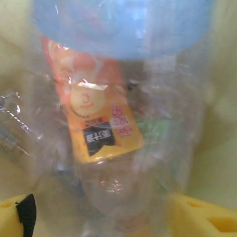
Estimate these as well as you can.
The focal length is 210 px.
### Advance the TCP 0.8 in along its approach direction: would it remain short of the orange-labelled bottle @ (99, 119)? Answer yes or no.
yes

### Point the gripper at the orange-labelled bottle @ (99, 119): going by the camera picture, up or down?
up

